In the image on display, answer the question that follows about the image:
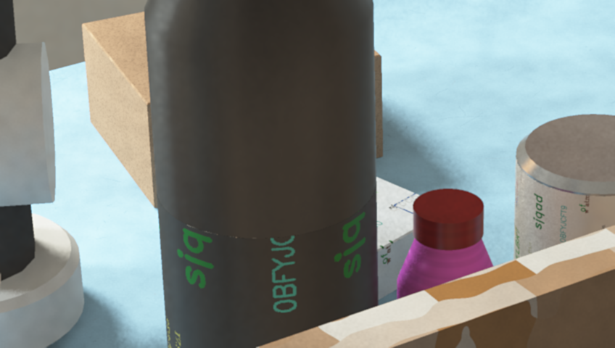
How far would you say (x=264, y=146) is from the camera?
31.46 inches

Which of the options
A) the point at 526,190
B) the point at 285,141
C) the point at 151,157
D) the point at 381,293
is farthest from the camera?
the point at 151,157

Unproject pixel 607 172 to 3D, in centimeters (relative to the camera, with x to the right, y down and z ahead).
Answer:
(13.3, -0.1, 95.0)

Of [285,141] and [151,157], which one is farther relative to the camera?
[151,157]

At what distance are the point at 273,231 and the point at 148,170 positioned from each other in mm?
343

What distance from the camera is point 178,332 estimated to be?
862 millimetres

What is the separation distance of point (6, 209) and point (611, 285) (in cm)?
45.9

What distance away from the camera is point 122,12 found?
173.6 cm

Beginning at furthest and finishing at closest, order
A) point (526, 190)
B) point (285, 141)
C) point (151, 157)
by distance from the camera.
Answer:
point (151, 157) → point (526, 190) → point (285, 141)

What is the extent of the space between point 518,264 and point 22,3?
111.5 cm

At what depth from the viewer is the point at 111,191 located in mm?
1175

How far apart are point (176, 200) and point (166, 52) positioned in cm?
6.3

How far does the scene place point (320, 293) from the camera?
83.6 cm

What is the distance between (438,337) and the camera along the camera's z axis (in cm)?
59.0

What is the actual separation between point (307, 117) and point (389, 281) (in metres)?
0.28

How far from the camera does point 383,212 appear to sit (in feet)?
3.56

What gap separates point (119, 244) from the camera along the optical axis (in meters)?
1.12

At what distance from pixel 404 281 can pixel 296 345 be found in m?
0.33

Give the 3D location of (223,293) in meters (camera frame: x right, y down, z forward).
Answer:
(-0.033, 0.047, 0.834)

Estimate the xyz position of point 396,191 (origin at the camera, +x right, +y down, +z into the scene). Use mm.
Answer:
(46, 9, 1106)

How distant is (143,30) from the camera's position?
1.21 metres

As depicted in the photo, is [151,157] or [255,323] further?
[151,157]

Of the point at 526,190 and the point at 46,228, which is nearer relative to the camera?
the point at 526,190
